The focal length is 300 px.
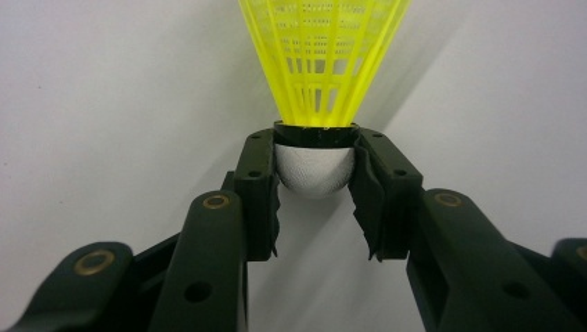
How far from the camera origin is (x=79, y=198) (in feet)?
0.384

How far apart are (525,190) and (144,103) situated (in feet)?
0.531

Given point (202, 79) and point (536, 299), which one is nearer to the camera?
point (536, 299)

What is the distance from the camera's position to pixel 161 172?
4.70 inches

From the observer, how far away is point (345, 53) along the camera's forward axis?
0.073m

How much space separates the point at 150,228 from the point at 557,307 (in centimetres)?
12.0

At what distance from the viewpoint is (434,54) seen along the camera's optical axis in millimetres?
128

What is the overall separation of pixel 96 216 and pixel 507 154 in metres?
0.170

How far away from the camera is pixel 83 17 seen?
0.122 meters

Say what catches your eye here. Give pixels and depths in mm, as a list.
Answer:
- shuttlecock (321,56): 73 mm

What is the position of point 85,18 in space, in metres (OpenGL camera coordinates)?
(-0.086, 0.061, -0.122)

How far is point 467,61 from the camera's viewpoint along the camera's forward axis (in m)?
0.129

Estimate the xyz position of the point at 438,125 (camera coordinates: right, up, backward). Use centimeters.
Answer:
(6.1, 1.7, -12.6)

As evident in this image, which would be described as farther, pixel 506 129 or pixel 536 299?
pixel 506 129

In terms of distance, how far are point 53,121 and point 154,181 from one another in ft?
0.155

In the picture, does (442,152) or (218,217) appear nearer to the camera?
(218,217)

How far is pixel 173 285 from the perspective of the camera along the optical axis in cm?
4.9

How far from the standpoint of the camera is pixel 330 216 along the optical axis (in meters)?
0.121
